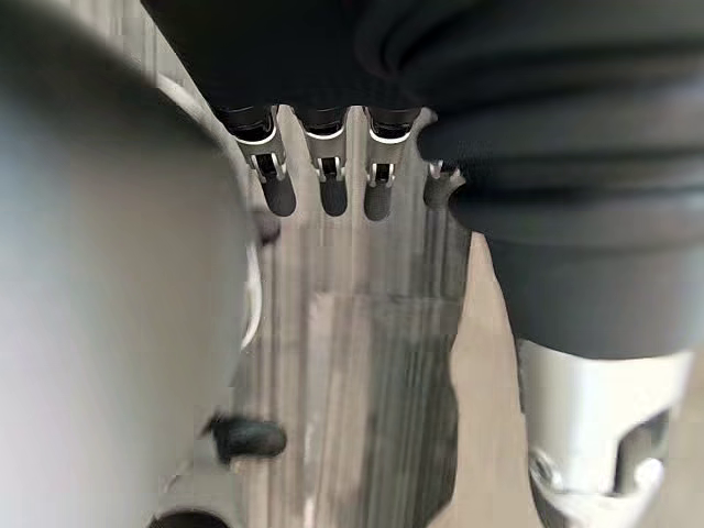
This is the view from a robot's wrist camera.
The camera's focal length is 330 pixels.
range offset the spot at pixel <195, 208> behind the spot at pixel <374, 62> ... 6.9 cm
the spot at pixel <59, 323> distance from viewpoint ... 9.1 cm
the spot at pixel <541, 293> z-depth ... 6.4 cm
